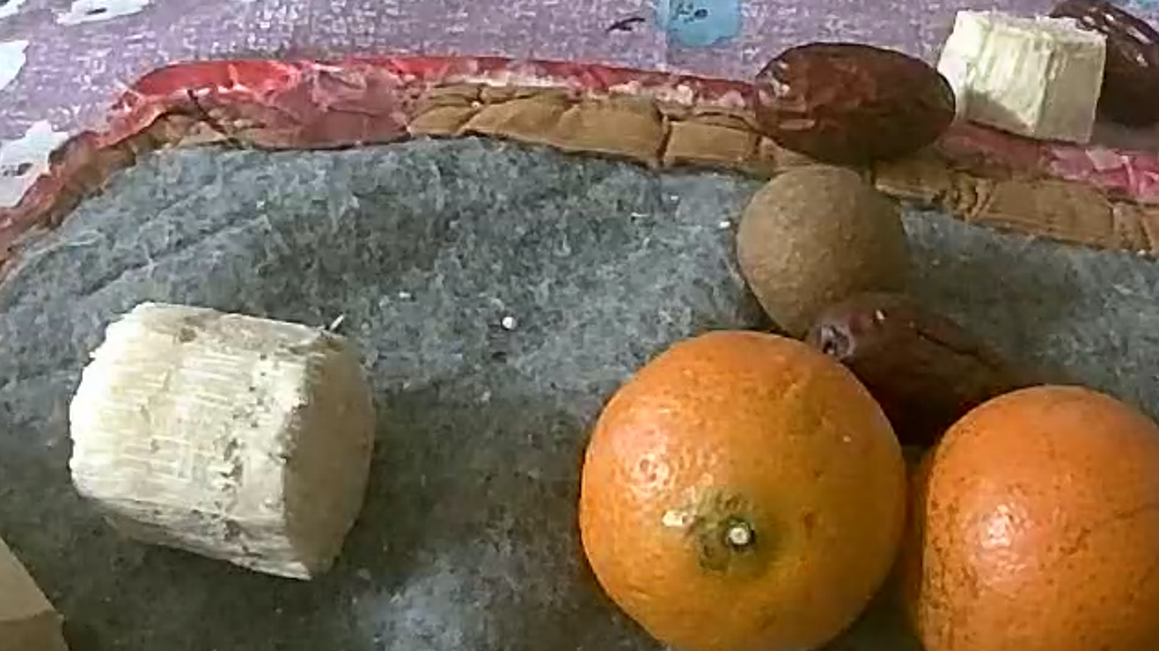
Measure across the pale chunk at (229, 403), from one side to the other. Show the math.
True size ~ 2.6 cm
Edge pixels: (192, 551), (251, 316)
Size in the image = sqrt((251 - 192)**2 + (551 - 316)**2) = 242 px
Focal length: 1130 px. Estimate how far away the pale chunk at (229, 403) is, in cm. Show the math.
Distance = focal length * true size / size in the image = 1130 * 2.6 / 242 = 12.1 cm
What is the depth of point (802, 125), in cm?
15.4
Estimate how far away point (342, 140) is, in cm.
16.6
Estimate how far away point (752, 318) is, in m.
0.144
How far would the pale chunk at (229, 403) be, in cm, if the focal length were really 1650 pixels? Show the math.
Distance = focal length * true size / size in the image = 1650 * 2.6 / 242 = 17.7 cm
